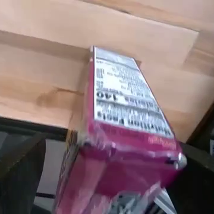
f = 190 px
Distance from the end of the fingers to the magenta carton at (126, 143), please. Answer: 4.4 cm
